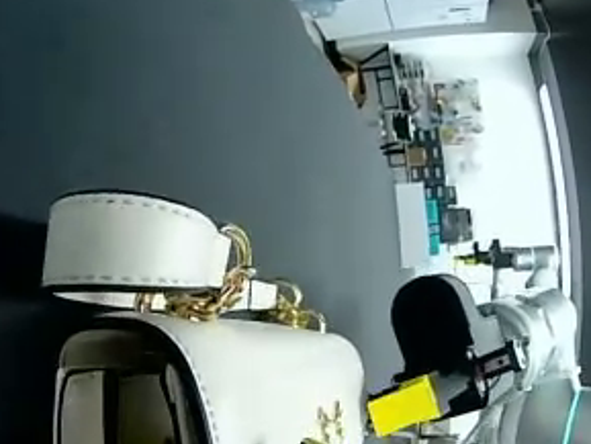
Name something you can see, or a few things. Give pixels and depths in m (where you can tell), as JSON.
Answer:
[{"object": "gold chain", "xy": [234, 291]}, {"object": "small gold fitting", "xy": [289, 309], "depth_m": 0.259}, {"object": "padded white strap", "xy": [135, 240], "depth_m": 0.081}]

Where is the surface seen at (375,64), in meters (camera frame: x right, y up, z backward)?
(1.057, 2.039, -5.275)

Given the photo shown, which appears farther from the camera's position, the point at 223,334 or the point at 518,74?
the point at 518,74

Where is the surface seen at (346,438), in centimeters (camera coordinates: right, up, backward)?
(2.6, -9.7, -17.9)

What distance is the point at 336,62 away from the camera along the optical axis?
5226 millimetres

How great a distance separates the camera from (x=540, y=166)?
4.88 meters

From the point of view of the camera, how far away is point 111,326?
99 mm

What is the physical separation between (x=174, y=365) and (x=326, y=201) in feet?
1.18

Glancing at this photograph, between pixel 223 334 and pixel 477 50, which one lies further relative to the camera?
pixel 477 50

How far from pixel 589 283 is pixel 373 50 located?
381.0cm

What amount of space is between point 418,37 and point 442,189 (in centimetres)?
181.5

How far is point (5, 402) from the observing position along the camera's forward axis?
8.6 centimetres

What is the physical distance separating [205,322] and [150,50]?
124 millimetres

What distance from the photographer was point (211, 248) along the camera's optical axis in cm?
9.8

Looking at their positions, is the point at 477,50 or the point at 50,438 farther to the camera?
the point at 477,50

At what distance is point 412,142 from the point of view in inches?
196.15

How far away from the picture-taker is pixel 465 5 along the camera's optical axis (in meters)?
4.02

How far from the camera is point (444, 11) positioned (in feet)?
13.65
